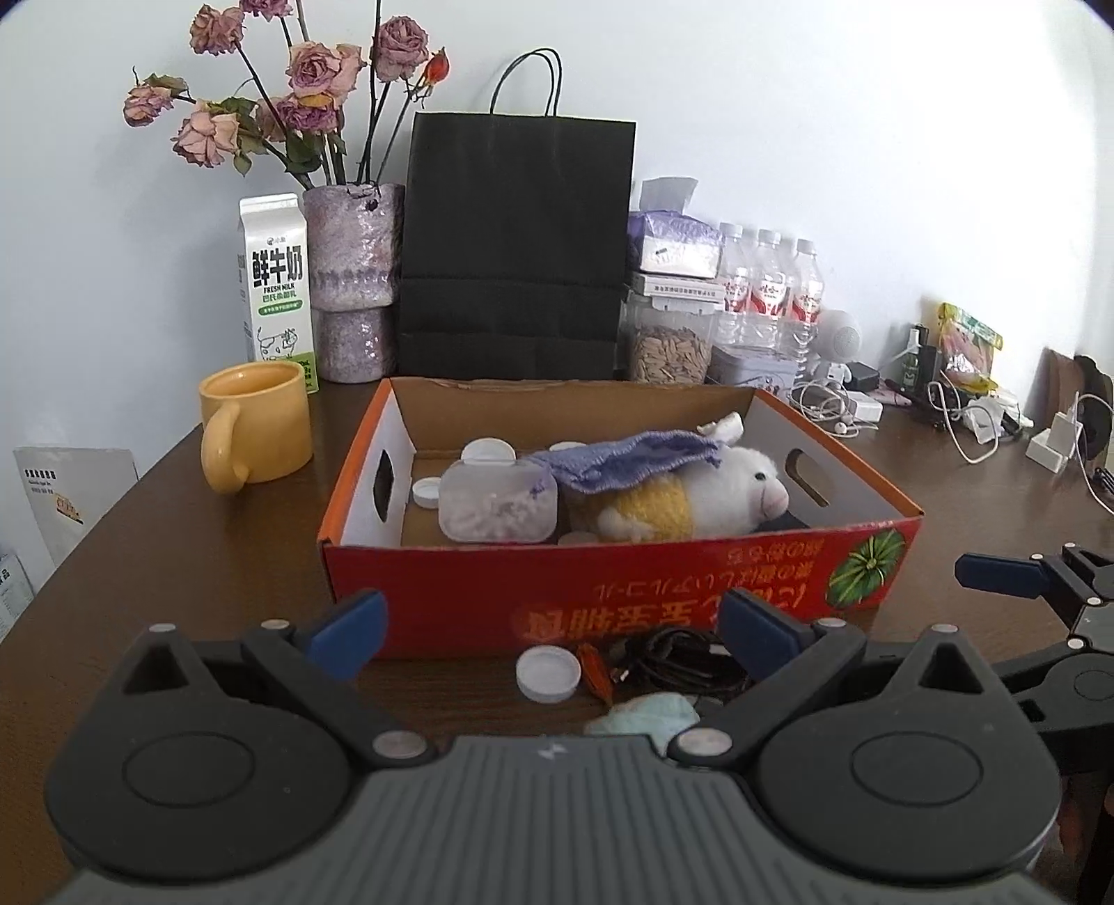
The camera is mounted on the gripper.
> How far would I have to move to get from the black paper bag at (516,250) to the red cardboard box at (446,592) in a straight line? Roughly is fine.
Around 0.44 metres.
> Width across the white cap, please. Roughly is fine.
Around 0.03 metres.
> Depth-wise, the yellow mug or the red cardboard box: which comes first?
The red cardboard box.
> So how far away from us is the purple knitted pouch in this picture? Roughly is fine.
Around 0.27 metres.
